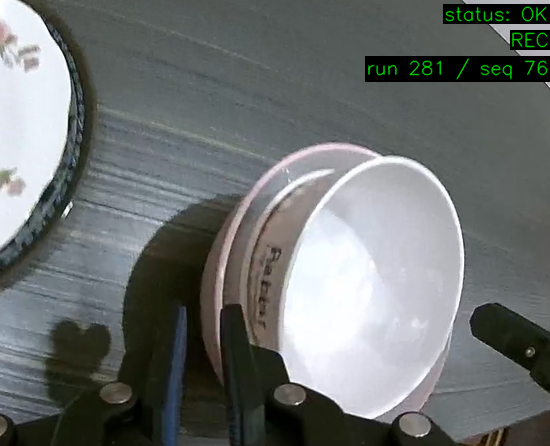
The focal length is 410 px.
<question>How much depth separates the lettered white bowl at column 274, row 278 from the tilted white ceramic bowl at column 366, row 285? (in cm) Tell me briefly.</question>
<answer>By about 3.8 cm.</answer>
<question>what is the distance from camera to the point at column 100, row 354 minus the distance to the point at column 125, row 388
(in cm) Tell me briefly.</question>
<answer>Depth difference is 11.5 cm.</answer>
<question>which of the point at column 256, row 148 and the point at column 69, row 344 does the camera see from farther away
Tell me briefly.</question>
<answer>My answer is the point at column 256, row 148.</answer>
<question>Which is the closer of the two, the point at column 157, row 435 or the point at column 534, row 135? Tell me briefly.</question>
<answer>The point at column 157, row 435.</answer>
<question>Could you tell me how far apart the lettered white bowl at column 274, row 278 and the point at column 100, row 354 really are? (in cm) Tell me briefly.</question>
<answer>~11.8 cm</answer>
